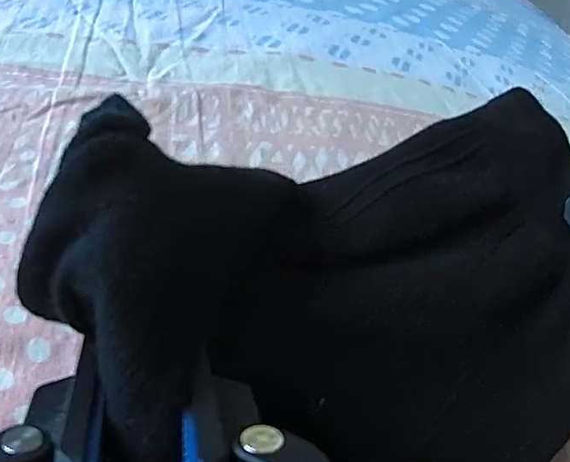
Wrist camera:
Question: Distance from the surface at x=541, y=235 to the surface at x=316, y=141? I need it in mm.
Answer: It's about 185 millimetres.

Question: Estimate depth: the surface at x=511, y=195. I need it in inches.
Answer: Estimated at 9 inches.

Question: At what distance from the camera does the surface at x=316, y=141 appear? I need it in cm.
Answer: It's 36 centimetres away.

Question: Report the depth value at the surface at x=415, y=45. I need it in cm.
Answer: Estimated at 61 centimetres.

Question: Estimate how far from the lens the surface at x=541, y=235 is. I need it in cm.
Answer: The depth is 22 centimetres.

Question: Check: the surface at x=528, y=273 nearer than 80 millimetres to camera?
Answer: No.

